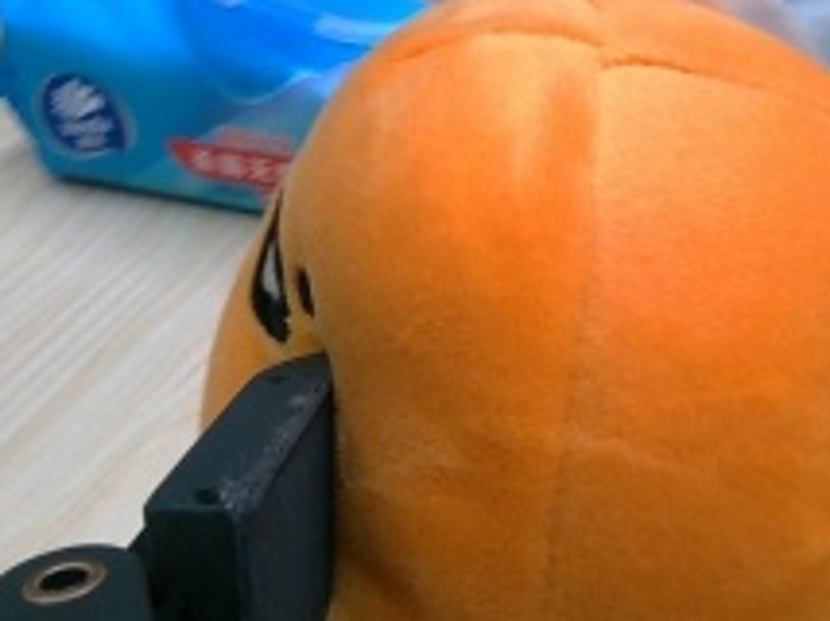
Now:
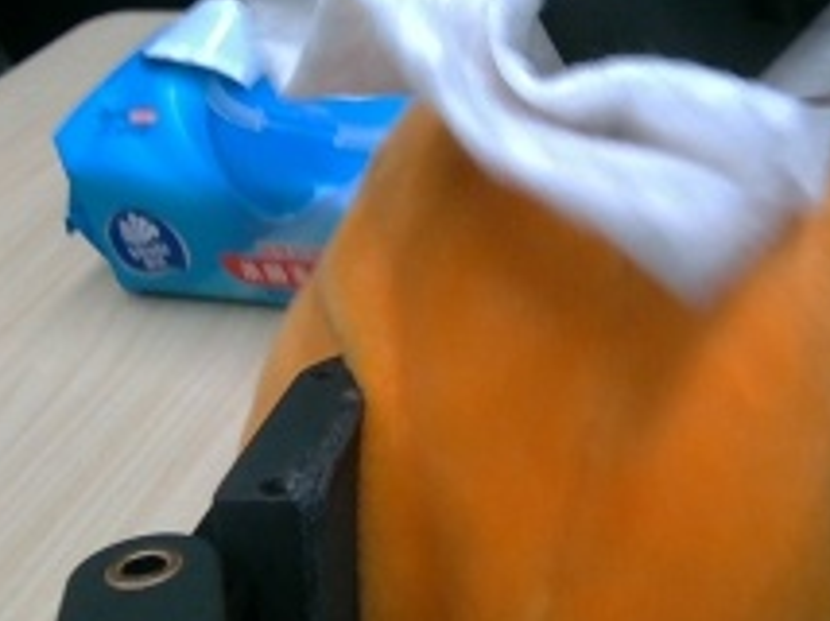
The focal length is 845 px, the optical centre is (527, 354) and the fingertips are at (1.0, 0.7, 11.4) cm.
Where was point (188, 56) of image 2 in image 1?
out of view
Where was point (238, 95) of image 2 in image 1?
out of view
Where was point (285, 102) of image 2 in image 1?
out of view
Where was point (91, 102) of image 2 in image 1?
out of view
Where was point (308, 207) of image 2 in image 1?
[281, 91]
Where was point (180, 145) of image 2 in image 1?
[138, 10]
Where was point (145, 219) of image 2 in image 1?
[87, 88]
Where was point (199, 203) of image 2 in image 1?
[155, 74]
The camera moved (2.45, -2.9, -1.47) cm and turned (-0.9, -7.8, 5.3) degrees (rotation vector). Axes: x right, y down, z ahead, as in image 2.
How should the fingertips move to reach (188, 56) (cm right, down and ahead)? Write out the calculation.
Match in image 1: out of view, so can't triangulate
Depth ~ 29.5 cm
Right of the camera = (x - centre x) * depth / focal length = (188 - 527) * 29.5 / 845 = -11.8 cm
Down from the camera = (y - centre y) * depth / focal length = (56 - 354) * 29.5 / 845 = -10.4 cm
Offset = (right, down, depth) - fingertips = (-11.8, -10.4, 29.5) - (1.0, 0.7, 11.4) = (-12.8, -11.1, 18.1) cm
Is that point where the fingertips would close? no
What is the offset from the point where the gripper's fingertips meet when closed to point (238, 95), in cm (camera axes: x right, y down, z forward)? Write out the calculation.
Match in image 1: out of view, so can't triangulate
Depth ~ 28.9 cm
Right of the camera = (x - centre x) * depth / focal length = (238 - 527) * 28.9 / 845 = -9.9 cm
Down from the camera = (y - centre y) * depth / focal length = (95 - 354) * 28.9 / 845 = -8.9 cm
Offset = (right, down, depth) - fingertips = (-9.9, -8.9, 28.9) - (1.0, 0.7, 11.4) = (-10.9, -9.6, 17.5) cm
Is that point where the fingertips would close? no
